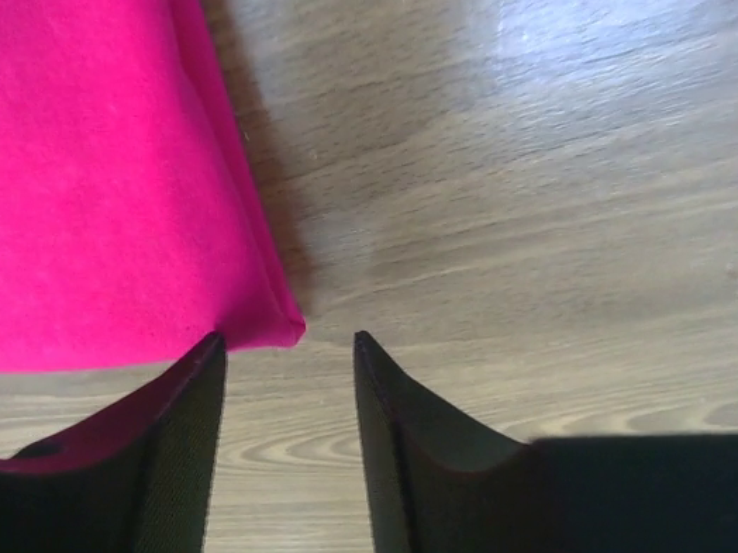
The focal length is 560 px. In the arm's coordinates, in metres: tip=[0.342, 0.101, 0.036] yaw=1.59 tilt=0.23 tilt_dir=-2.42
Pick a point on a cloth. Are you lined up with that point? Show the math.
Cloth: pixel (59, 211)
Going straight down, the gripper lands at: (293, 317)
Error right in the picture ≈ -0.056 m
Error up in the picture ≈ 0.035 m
Picture right, in the arm's axes = (cos(yaw), sin(yaw)) = (cos(1.59), sin(1.59)) = (-0.019, 1.000)
Picture up, in the arm's axes = (-sin(yaw), cos(yaw)) = (-1.000, -0.019)
Move = error right · picture right + error up · picture up = -0.056 · (-0.019, 1.000) + 0.035 · (-1.000, -0.019) = (-0.034, -0.057) m
Goal = tip + move = (0.342, 0.101) + (-0.034, -0.057) = (0.308, 0.044) m
Distance to move = √((-0.034)² + (-0.057)²) = 0.066 m
Lined up (within 0.02 m)? 0.066 ≥ 0.02, so no
